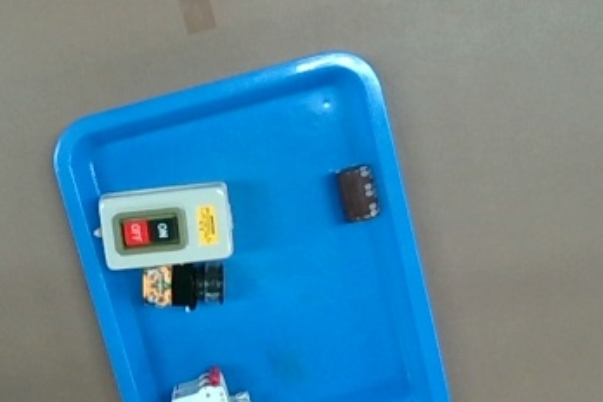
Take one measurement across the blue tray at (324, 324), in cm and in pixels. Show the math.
Physical size ≈ 26.1 cm
Edge pixels: (100, 317), (413, 237)
Apparent size = √((413 - 100)² + (317 - 237)²) = 323 px
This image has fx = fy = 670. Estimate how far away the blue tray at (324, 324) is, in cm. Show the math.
Distance = focal length × physical size / apparent size = 670 × 26.1 / 323 = 54.1 cm
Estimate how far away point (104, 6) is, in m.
0.54
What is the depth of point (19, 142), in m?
0.55
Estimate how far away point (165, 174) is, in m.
0.56
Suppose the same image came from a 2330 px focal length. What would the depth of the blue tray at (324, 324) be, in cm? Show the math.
Distance = focal length × physical size / apparent size = 2330 × 26.1 / 323 = 188.3 cm
